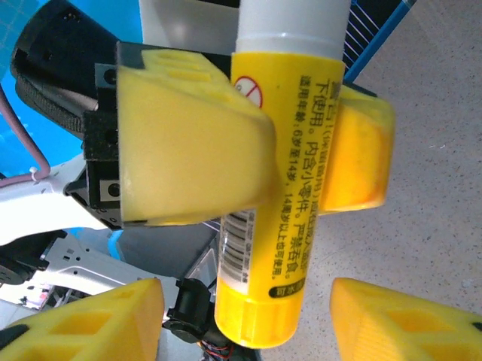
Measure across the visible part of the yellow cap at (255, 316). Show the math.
True span ≈ 2.3 cm
Edges: (215, 311), (297, 322)
Span in the image = √((297 - 215)² + (322 - 311)²) = 83 px
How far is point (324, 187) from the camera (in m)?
0.07
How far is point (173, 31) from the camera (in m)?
0.12
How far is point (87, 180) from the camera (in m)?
0.12
